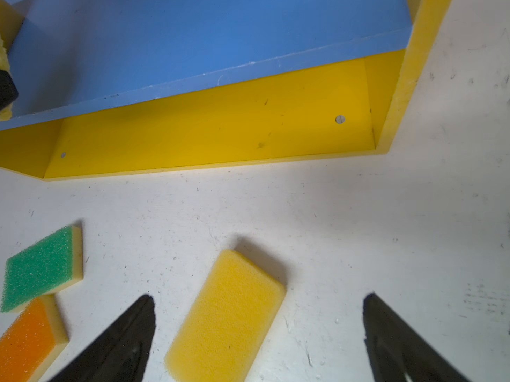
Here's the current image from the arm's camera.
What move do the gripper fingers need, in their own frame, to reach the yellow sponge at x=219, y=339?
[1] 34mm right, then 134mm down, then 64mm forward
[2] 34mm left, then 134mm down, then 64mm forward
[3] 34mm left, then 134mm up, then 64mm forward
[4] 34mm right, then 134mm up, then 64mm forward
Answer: 2
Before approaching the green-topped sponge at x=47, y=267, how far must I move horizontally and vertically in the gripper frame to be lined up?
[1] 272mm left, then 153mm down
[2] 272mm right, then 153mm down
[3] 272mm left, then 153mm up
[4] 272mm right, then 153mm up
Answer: 1
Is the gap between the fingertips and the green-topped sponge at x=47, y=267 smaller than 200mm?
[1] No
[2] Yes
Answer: 1
